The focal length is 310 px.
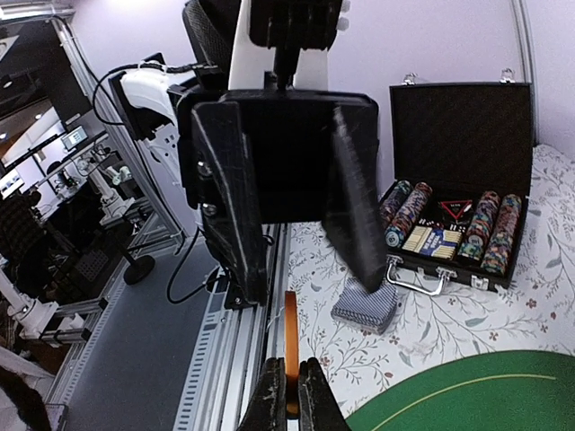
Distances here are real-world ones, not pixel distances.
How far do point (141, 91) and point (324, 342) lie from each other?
0.443m

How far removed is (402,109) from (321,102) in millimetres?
530

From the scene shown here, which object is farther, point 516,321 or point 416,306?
point 416,306

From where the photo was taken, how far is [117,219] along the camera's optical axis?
125.1 cm

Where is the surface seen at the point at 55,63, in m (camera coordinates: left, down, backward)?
(0.679, -0.437, -0.631)

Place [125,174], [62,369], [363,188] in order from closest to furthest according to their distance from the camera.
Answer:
[363,188] → [62,369] → [125,174]

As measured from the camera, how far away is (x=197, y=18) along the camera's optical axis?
17.1 cm

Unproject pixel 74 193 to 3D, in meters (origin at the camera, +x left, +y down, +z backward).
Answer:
(2.607, -0.245, -3.075)

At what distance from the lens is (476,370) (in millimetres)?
294

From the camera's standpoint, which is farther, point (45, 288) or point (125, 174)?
point (45, 288)

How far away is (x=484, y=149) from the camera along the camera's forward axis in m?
0.485

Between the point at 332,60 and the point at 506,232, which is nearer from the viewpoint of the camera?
the point at 506,232

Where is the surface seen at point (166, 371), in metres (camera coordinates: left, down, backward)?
(0.224, 0.288, -0.478)

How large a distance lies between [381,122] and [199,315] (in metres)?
0.576

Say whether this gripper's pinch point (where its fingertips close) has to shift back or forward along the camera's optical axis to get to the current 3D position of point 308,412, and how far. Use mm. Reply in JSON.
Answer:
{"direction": "back", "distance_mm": 27}

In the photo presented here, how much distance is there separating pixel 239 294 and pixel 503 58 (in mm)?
801

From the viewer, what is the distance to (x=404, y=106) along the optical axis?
0.574 meters

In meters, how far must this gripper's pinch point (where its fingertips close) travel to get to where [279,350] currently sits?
0.387

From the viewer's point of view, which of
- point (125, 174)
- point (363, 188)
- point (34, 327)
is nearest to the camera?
point (363, 188)

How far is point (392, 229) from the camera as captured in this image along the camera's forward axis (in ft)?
1.695

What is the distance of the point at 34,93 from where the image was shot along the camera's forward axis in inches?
124.79

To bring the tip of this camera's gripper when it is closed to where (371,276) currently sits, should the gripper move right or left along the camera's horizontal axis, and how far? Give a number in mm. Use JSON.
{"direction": "right", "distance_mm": 25}

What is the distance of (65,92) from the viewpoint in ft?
2.257

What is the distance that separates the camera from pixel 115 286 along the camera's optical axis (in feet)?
2.625

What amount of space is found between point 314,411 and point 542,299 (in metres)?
0.442

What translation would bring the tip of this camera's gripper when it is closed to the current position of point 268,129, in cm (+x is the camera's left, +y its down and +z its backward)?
(1.1, -9.0, -4.2)

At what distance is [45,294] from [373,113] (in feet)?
11.230
